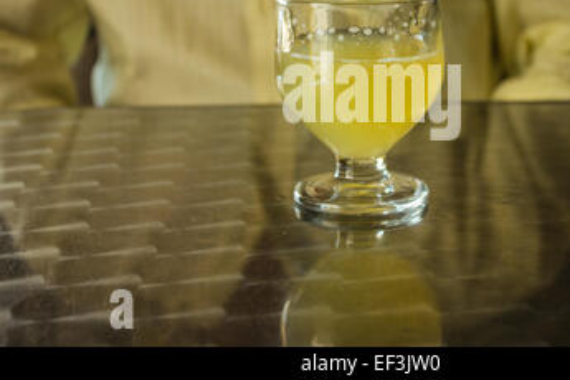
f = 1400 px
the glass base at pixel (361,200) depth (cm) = 58.7
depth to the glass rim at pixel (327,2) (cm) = 59.2
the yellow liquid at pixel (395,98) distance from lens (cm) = 58.6
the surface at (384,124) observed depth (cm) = 58.7
